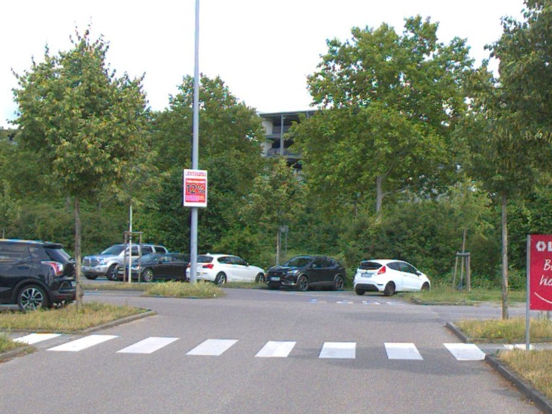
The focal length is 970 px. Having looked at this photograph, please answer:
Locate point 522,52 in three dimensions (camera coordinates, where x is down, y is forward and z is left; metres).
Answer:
(-1.89, 12.21, -3.15)

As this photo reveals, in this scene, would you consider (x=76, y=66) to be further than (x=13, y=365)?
Yes

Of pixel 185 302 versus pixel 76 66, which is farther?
pixel 185 302

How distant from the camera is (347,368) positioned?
12566mm

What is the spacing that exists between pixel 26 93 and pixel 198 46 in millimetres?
14734

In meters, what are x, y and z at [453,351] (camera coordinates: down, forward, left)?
(2.14, 14.72, -2.75)

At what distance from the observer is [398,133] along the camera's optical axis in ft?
181

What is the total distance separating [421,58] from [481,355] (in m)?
47.3

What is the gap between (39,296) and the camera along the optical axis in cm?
2201

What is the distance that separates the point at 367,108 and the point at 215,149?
18.9m

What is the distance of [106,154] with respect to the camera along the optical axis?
19.2 meters

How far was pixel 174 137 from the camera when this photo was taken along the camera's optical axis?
219 feet

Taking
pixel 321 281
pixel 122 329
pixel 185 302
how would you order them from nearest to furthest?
pixel 122 329 < pixel 185 302 < pixel 321 281

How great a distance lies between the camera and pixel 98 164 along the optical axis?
19190 millimetres

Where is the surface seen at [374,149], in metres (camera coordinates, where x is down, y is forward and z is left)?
(-3.28, 57.86, -5.87)

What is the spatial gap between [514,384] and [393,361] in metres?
2.71

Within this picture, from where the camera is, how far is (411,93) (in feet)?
188

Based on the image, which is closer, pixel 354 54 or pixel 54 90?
pixel 54 90

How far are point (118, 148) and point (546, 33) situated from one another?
36.4 ft

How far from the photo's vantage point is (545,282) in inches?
512

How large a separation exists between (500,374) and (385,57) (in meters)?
48.6

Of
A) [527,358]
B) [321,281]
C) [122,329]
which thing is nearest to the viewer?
[527,358]

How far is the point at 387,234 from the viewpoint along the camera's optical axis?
49781mm
